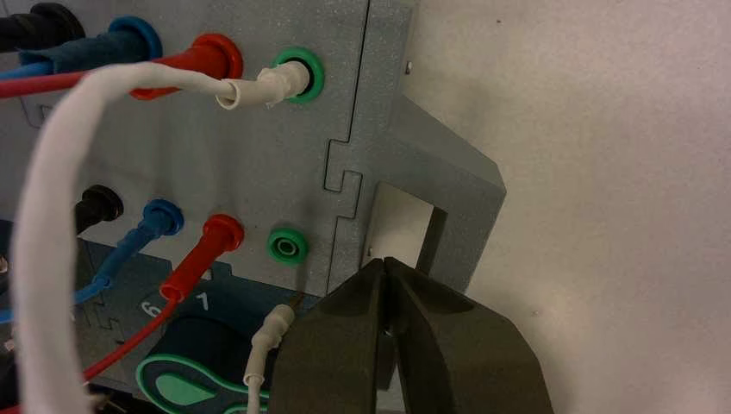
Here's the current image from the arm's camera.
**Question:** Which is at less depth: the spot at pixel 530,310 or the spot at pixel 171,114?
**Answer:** spot at pixel 171,114

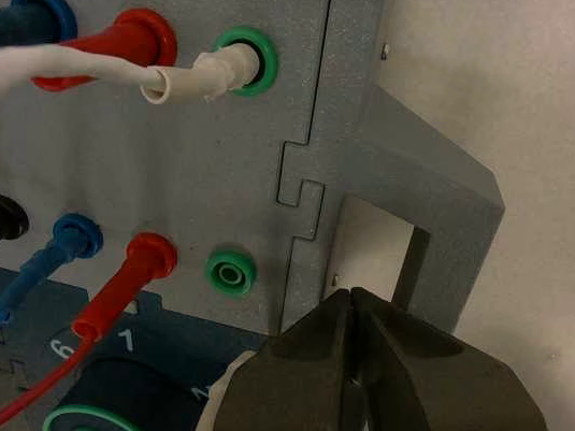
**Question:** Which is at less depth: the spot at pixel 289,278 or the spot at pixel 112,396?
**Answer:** spot at pixel 289,278

